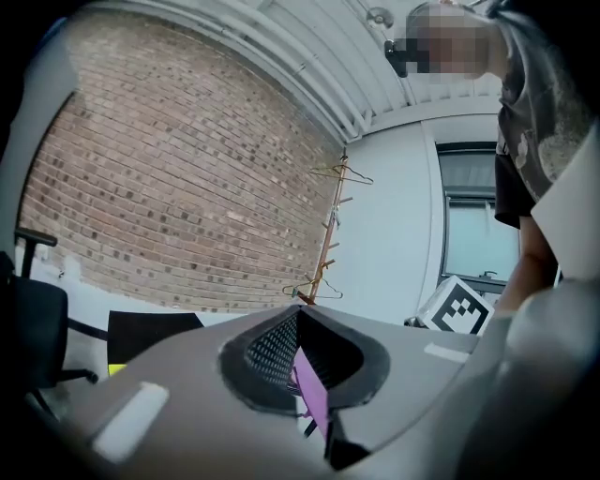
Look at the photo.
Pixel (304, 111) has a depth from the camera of 124 cm.
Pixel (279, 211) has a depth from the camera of 119 cm.
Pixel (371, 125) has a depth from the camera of 137 cm.
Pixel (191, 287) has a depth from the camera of 78 cm.
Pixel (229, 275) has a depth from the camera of 95 cm.
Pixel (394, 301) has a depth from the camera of 94 cm.
